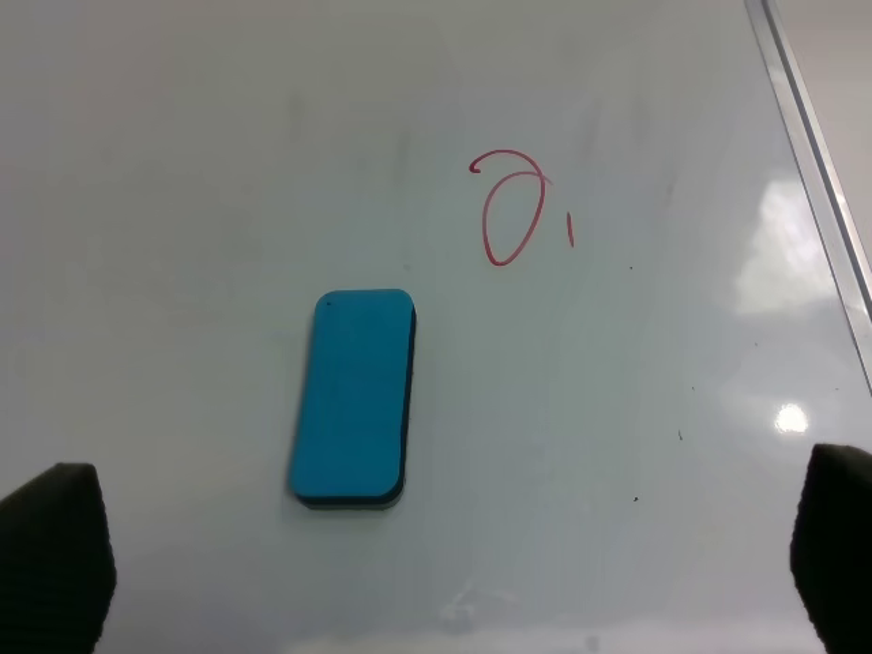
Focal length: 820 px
Do you know how wide the eraser @ (353, 395) is? Reply in plain English.
=> Around 0.054 m, I'd say.
Of the eraser @ (353, 395) and the red notes @ (512, 205), which one is farther from the camera? Reply in plain English.
=> I'd go with the red notes.
